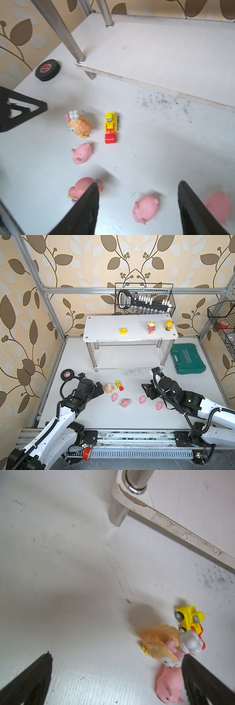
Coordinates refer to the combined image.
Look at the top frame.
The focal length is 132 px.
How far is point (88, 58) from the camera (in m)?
0.397
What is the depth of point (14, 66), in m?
0.548
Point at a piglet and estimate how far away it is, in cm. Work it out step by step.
Pixel: (144, 208)
Endpoints: (135, 204), (158, 211)
Span in the image = √((158 − 135)² + (211 − 204)²) = 24 px
True span ≈ 4.0 cm
Distance from the camera = focal length × true span / span in the image = 132 × 4.0 / 24 = 22.0 cm
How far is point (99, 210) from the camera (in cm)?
25.6
